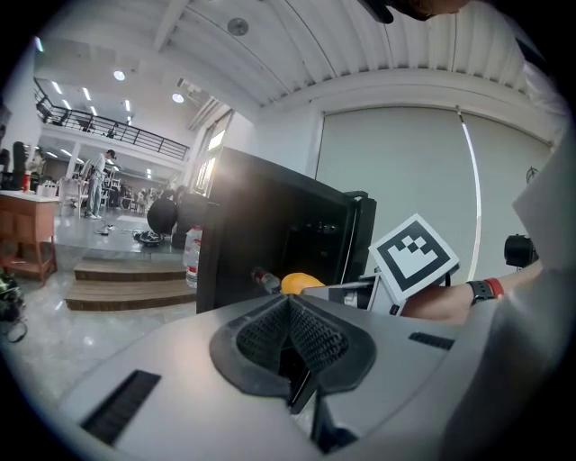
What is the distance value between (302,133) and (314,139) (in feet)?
0.578

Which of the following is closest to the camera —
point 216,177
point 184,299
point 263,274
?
point 216,177

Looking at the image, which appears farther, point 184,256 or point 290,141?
point 290,141

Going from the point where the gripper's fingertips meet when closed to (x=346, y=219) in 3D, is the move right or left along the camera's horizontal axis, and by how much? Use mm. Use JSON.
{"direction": "right", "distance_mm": 174}

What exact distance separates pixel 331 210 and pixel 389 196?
4.101ft

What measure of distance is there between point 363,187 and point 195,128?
8026 millimetres

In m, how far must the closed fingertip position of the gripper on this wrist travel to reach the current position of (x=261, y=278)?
0.458

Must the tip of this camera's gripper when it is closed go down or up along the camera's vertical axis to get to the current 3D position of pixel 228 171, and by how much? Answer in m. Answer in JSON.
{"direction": "up", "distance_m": 0.164}

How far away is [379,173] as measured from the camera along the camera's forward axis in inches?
50.32

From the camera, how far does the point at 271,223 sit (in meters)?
0.618

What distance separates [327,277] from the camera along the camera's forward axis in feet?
1.381

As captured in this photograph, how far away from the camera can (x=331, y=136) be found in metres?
1.629

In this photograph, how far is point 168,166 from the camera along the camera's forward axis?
14.955 feet

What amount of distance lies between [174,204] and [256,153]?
1.560 m

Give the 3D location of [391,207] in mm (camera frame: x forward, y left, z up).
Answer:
(1194, -1078, 220)

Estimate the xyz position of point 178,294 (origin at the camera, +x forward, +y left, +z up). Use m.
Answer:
(1.091, 1.112, -0.678)

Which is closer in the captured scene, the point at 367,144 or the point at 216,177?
the point at 216,177

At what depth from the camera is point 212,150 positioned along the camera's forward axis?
404.0cm

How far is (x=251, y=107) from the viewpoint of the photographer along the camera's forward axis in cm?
195.6

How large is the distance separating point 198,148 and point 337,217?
7.464 metres

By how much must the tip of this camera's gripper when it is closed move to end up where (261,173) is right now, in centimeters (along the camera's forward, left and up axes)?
(16.2, 6.3, 17.1)

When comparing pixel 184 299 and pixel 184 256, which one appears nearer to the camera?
pixel 184 299

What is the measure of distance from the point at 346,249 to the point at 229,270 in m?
0.473

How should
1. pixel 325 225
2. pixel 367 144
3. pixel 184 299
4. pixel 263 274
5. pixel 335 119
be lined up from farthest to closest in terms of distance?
pixel 335 119
pixel 367 144
pixel 184 299
pixel 263 274
pixel 325 225

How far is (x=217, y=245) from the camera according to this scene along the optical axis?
9.48 inches

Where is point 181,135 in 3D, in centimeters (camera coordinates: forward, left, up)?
(475.6, 508.3, 448.4)

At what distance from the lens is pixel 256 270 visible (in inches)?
23.11
